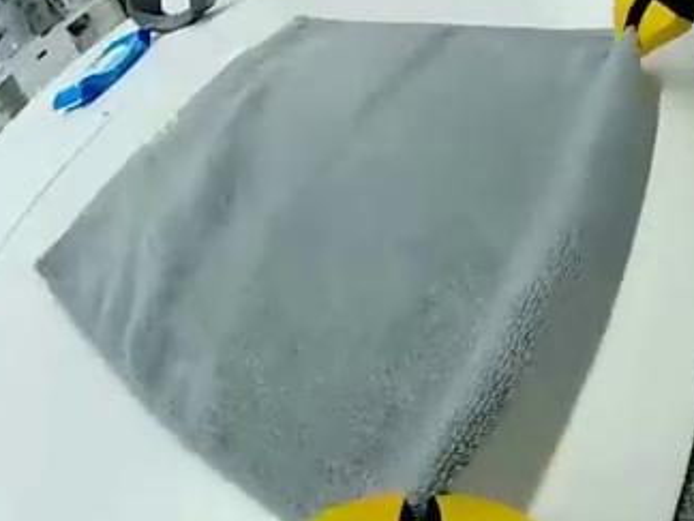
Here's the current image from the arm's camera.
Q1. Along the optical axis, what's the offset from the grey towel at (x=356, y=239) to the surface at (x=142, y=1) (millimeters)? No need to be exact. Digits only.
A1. 412

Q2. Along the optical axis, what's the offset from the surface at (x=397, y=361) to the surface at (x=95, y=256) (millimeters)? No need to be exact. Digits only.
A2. 118

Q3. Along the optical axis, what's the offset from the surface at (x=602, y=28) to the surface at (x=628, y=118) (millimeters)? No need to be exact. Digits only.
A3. -79

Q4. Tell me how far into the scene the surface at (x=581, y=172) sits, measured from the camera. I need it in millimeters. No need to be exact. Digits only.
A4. 194

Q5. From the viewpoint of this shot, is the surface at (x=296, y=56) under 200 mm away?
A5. no

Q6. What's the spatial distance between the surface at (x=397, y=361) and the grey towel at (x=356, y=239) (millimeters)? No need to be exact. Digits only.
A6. 69

